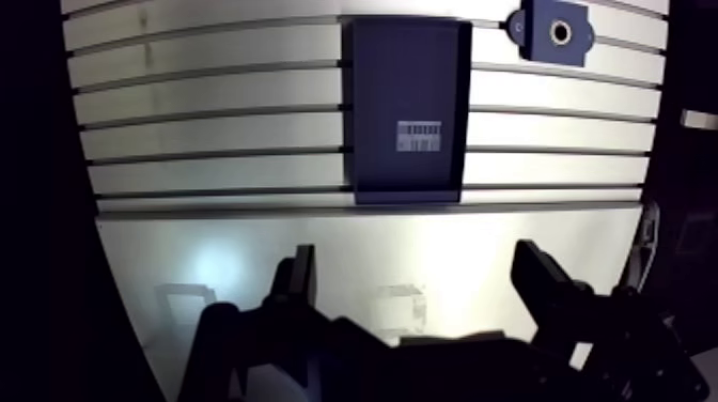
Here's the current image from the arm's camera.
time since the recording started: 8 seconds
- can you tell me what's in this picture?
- a dark gripper reaches over a pale surface with long grooves, where a shallow dark blue tray with a printed label sits near a small dark blue part with a round hole.
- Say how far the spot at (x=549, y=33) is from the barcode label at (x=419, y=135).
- 8 in
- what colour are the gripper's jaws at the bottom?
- the gripper's jaws look black.
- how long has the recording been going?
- it's been going for 8 seconds.
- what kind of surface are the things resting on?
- a pale, grooved panel
